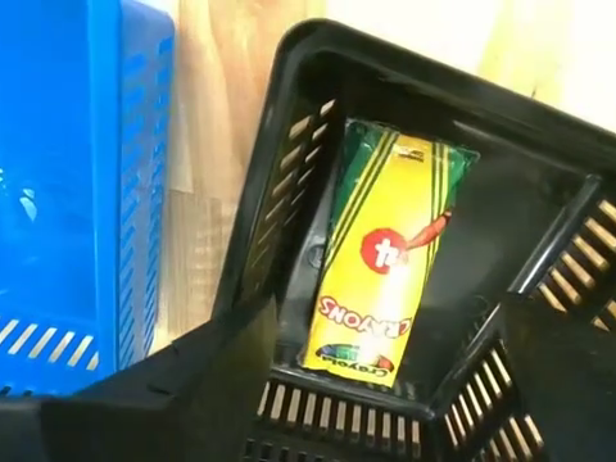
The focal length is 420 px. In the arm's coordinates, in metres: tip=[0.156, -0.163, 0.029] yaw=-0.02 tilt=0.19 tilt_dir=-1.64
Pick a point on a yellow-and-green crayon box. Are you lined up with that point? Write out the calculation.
Yellow-and-green crayon box: pixel (381, 252)
Going straight down, the gripper lands at: (385, 255)
Gap right in the image ≈ -0.001 m
Gap up in the image ≈ 0.001 m
Image right, in the arm's axes = (cos(yaw), sin(yaw)) = (cos(-0.02), sin(-0.02)) = (1.000, -0.020)
Image up, in the arm's axes = (-sin(yaw), cos(yaw)) = (0.020, 1.000)
Move = gap right * image right + gap up * image up = -0.001 * (1.000, -0.020) + 0.001 * (0.020, 1.000) = (-0.001, 0.001) m
Goal = tip + move = (0.156, -0.163) + (-0.001, 0.001) = (0.155, -0.162) m
Distance to move = sqrt((-0.001)^2 + 0.001^2) = 0.001 m
Lined up (within 0.02 m)? 0.001 < 0.02, so yes
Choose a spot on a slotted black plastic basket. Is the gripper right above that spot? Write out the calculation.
Slotted black plastic basket: pixel (606, 218)
Going straight down, the gripper lands at: (385, 255)
Gap right in the image ≈ 0.067 m
Gap up in the image ≈ 0.012 m
Image right, in the arm's axes = (cos(yaw), sin(yaw)) = (cos(-0.02), sin(-0.02)) = (1.000, -0.020)
Image up, in the arm's axes = (-sin(yaw), cos(yaw)) = (0.020, 1.000)
Move = gap right * image right + gap up * image up = 0.067 * (1.000, -0.020) + 0.012 * (0.020, 1.000) = (0.067, 0.011) m
Goal = tip + move = (0.156, -0.163) + (0.067, 0.011) = (0.223, -0.152) m
Distance to move = sqrt(0.067^2 + 0.011^2) = 0.068 m
Lined up (within 0.02 m)? 0.068 >= 0.02, so no
